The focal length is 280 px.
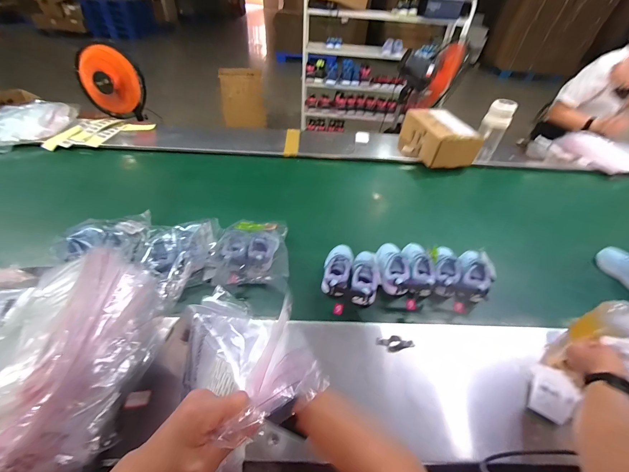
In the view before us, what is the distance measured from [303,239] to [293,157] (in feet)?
1.22

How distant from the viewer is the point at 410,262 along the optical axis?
69.8 centimetres

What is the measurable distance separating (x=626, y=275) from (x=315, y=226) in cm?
101.2

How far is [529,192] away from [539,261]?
27.8 cm

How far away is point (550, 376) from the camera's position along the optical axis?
0.55m

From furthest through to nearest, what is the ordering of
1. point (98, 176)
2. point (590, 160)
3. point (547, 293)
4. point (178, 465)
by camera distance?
point (590, 160)
point (98, 176)
point (547, 293)
point (178, 465)

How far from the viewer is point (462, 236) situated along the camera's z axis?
113.6 centimetres

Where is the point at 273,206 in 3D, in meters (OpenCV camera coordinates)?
(-0.182, -0.131, 1.226)

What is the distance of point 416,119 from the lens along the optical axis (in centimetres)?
118.7

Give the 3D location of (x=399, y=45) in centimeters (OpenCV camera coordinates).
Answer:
(60.6, -135.3, 197.1)

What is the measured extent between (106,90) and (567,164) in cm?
208.0

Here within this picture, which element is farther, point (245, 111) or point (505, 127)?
point (245, 111)

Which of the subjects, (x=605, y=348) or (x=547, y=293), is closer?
(x=605, y=348)

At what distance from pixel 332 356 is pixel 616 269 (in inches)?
32.82

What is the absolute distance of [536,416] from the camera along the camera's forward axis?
492 millimetres

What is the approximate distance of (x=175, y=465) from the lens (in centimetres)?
23.2

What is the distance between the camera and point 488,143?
1198 millimetres

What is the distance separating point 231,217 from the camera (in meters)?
1.19

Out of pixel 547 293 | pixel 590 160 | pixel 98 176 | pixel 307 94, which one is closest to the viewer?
pixel 547 293

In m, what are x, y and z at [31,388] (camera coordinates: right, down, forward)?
(-0.308, 0.167, 0.302)

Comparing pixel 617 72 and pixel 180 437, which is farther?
pixel 617 72

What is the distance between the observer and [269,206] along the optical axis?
4.020 ft

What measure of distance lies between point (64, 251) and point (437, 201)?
123.0cm
